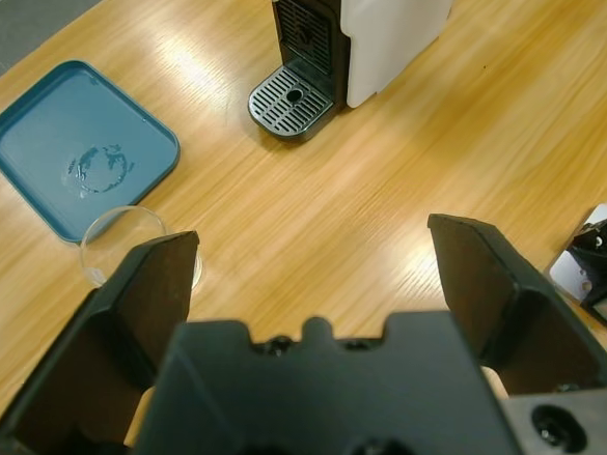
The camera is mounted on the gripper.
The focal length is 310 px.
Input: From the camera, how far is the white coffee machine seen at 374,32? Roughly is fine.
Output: 0.30 m.
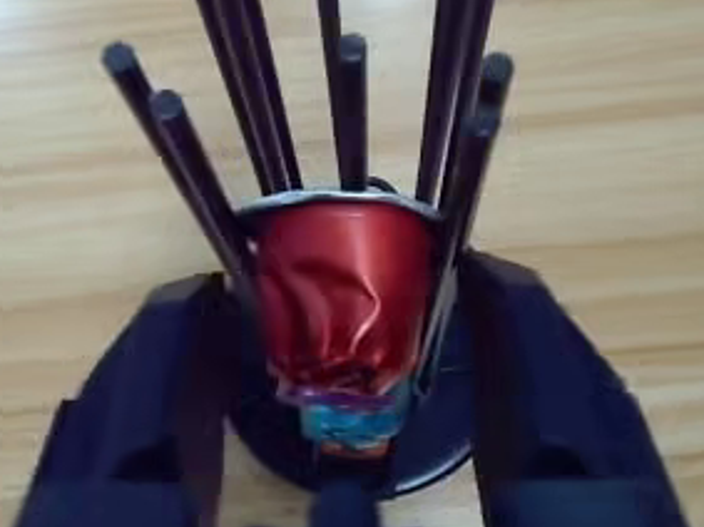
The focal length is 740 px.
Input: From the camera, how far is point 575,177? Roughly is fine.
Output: 0.30 m.
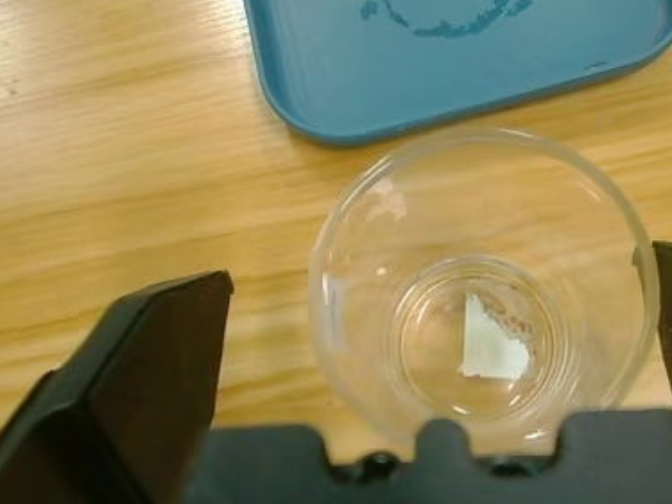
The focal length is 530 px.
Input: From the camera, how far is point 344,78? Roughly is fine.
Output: 0.23 m.
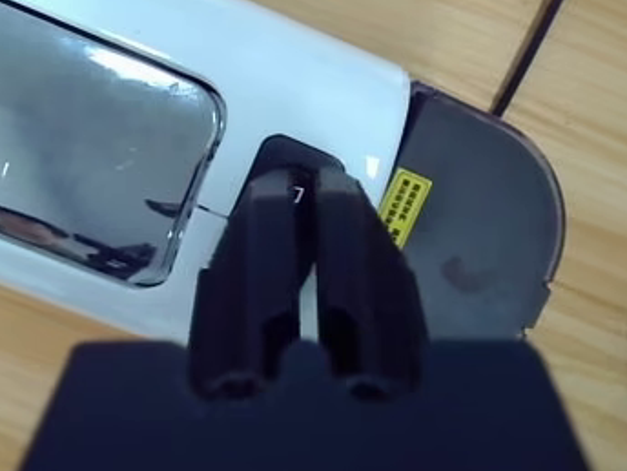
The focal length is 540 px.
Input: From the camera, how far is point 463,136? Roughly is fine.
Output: 0.17 m.
